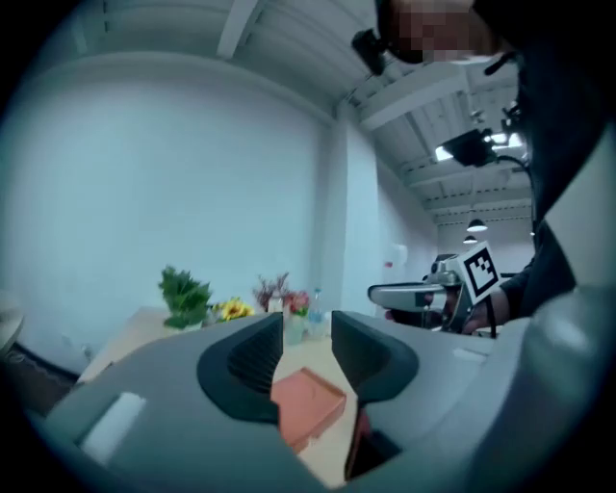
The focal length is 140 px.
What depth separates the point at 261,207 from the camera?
3.238ft

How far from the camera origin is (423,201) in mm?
3197

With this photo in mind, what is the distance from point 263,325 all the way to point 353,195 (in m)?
1.30

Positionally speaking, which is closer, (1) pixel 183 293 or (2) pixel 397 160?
(1) pixel 183 293

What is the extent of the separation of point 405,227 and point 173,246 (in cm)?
315.4

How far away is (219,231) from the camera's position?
2.755 feet

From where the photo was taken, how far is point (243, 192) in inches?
35.87

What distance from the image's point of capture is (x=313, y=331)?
0.63 metres

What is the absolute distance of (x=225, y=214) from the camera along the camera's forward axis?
0.85 meters

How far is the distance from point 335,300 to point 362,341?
3.818 feet

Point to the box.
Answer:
[309, 405]

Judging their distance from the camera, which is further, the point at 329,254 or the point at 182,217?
the point at 329,254

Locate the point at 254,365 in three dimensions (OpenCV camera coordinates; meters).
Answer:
(-0.027, 0.063, 0.061)

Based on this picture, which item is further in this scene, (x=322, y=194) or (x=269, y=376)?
(x=322, y=194)

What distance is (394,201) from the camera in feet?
6.96

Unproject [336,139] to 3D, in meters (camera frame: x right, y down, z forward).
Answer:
(0.301, -1.098, 1.292)

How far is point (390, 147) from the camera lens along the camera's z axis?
187.9cm

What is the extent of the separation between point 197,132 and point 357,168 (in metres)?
1.34
